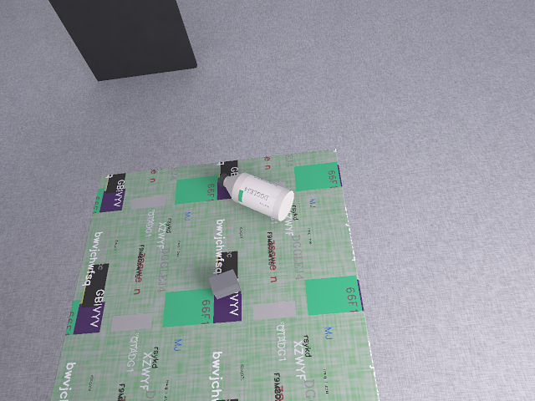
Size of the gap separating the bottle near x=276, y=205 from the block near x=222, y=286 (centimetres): 14.0 cm
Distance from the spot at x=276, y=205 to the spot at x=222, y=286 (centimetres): 19.5 cm
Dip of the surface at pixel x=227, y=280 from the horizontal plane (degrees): 0°
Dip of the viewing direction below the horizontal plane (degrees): 56°
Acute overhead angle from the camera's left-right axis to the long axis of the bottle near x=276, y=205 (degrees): 30°
